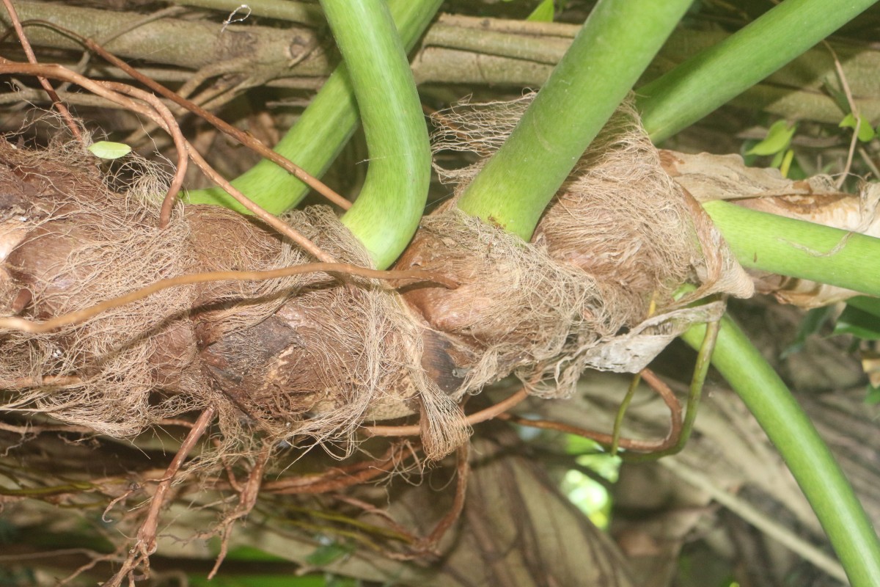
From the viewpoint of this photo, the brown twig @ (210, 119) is 40.7 cm away.
